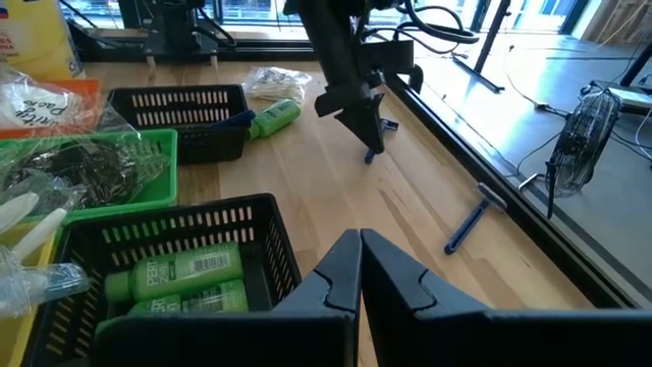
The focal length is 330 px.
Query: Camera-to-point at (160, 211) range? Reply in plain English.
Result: The point at (160, 211) appears at a camera distance of 26.0 centimetres.
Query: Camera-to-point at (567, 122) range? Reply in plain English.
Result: The point at (567, 122) appears at a camera distance of 158.3 centimetres.
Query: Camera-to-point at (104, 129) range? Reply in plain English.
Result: The point at (104, 129) appears at a camera distance of 32.7 centimetres.
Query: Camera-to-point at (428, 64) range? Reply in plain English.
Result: The point at (428, 64) appears at a camera distance of 324.8 centimetres.
